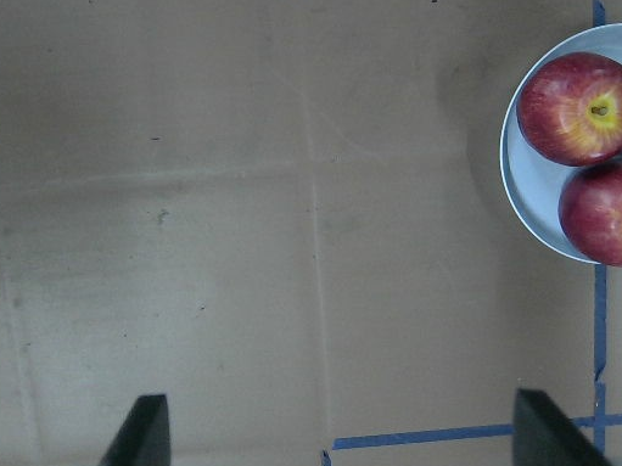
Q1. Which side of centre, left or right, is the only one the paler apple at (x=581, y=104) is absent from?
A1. left

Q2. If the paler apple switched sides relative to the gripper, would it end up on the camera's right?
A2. no

